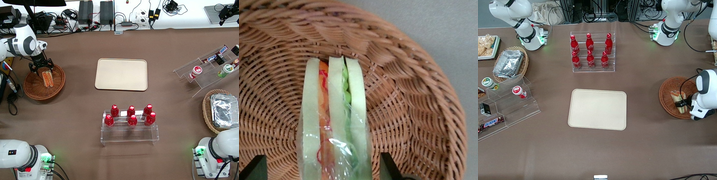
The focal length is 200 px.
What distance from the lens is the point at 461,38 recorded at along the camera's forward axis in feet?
0.616

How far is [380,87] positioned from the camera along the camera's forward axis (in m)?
0.193

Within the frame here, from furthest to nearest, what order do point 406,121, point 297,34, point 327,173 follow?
point 406,121 → point 297,34 → point 327,173

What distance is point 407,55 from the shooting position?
0.460ft

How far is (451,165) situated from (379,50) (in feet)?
0.389

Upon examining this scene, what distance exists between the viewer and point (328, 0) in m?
0.129

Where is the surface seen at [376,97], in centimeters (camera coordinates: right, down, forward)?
(1.7, 0.8, 19.6)

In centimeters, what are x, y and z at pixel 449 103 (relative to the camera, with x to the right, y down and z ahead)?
(7.1, 1.0, 15.7)

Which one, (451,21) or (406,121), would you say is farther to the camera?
(406,121)

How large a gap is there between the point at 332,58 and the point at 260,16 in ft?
0.205

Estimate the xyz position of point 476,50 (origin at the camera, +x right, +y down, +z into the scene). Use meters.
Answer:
(0.112, -0.037, 0.192)

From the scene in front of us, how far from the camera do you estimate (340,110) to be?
0.483 feet

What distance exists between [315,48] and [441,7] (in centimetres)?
11.8

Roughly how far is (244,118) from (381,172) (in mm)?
160

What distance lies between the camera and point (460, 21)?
0.182 m

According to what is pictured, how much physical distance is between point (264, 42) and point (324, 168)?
0.396ft

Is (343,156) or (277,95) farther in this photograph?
(277,95)

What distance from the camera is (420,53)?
0.463ft

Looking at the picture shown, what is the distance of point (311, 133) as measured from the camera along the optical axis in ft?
0.454

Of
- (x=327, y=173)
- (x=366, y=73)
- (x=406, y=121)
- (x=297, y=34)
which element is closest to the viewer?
(x=327, y=173)

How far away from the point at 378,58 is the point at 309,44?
2.52 inches

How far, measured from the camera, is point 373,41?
0.142 metres
